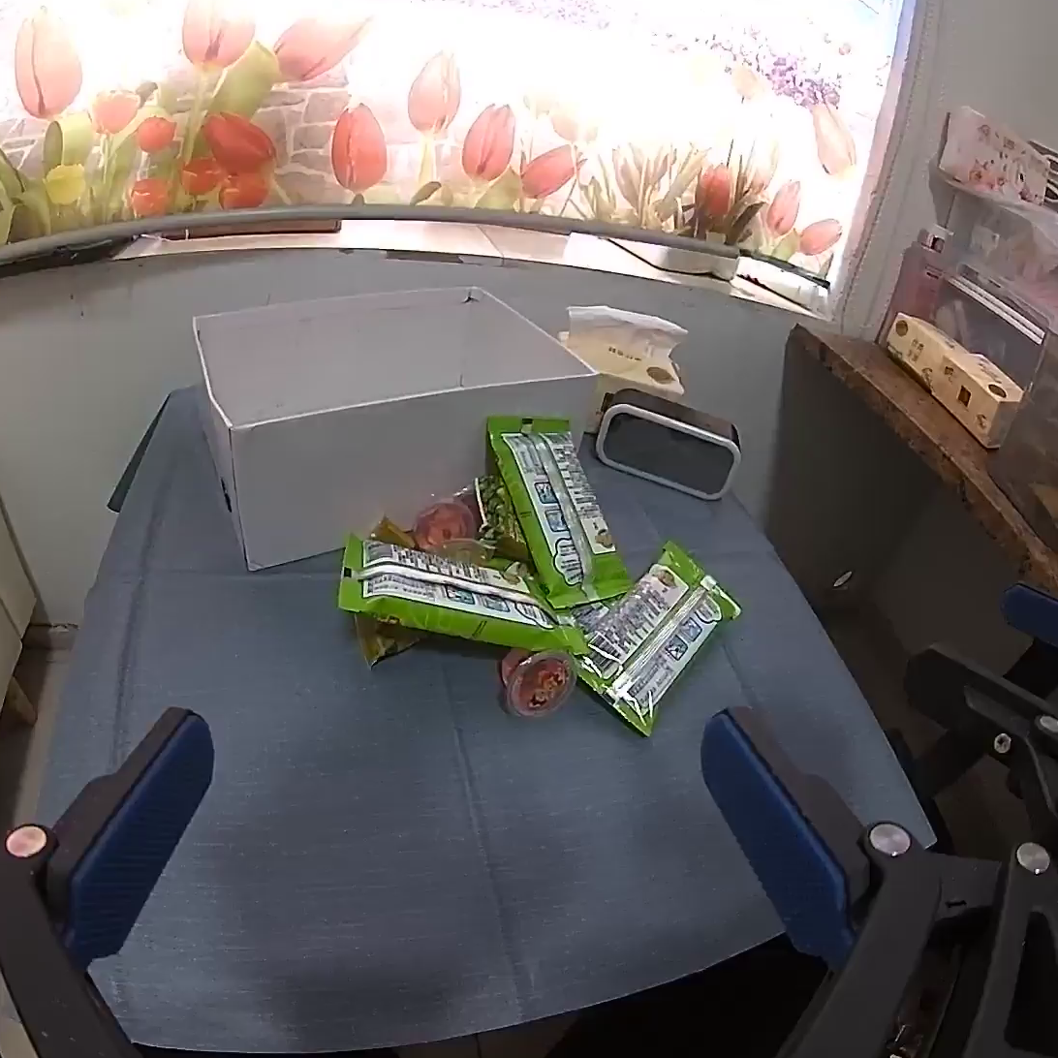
**Question:** What's the span of the green packet located at x=576, y=562 along its longest direction in m? Tell me briefly.
**Answer:** That's around 0.149 metres.

**Question:** Guess how far the white box located at x=345, y=413 is from the lens. (Unit: m) Tell me briefly.
**Answer:** Estimated at 0.365 metres.

